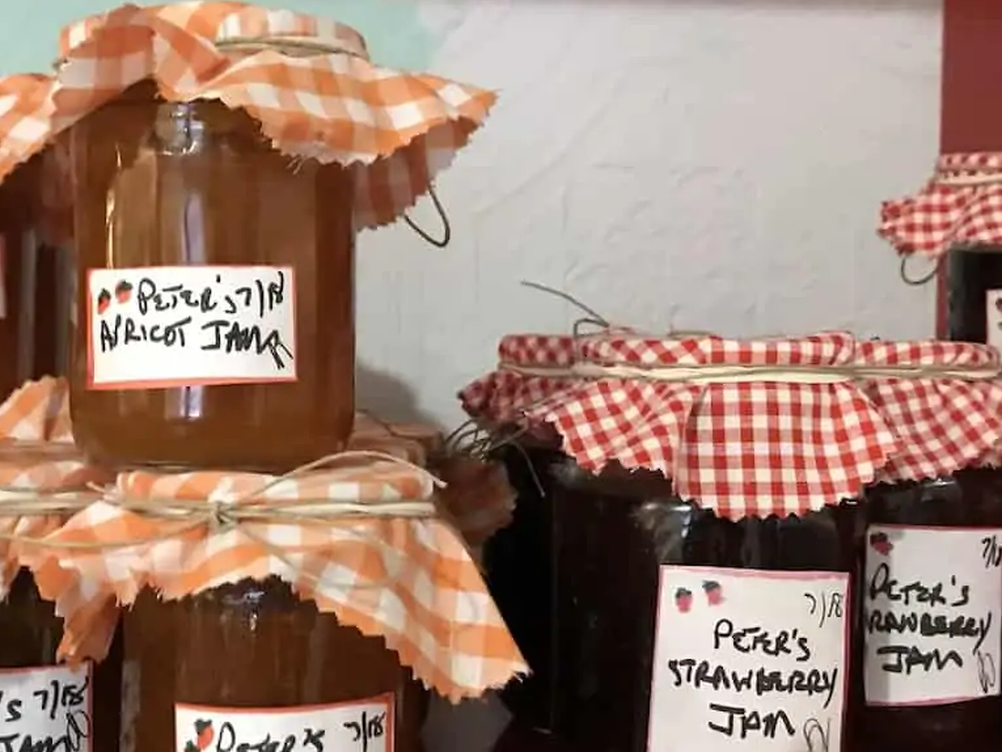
what is distance between the glass jar @ [706, 667] and the orange gingham fabric cover @ [266, 89]
=> 21.0 cm.
Need depth of the orange gingham fabric cover @ [266, 89] from the camera.
=> 58.3 cm.
